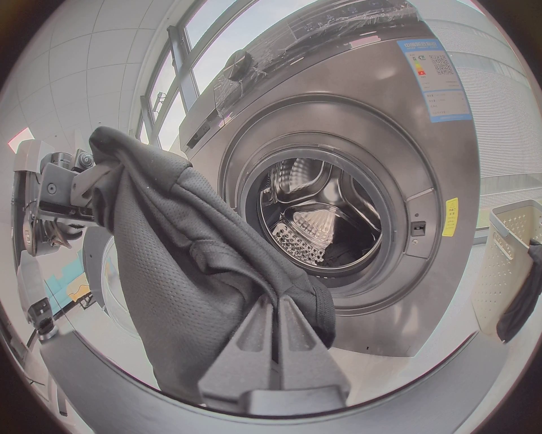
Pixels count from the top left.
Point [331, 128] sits 17.5 cm from the camera.
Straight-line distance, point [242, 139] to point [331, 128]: 16.6 cm.
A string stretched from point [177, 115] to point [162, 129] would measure 67.7 cm.
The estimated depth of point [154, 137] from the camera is 199.9 cm.
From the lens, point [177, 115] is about 141.2 cm away.
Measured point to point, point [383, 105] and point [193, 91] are 172.2 cm apart.
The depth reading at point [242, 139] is 26.2 cm.
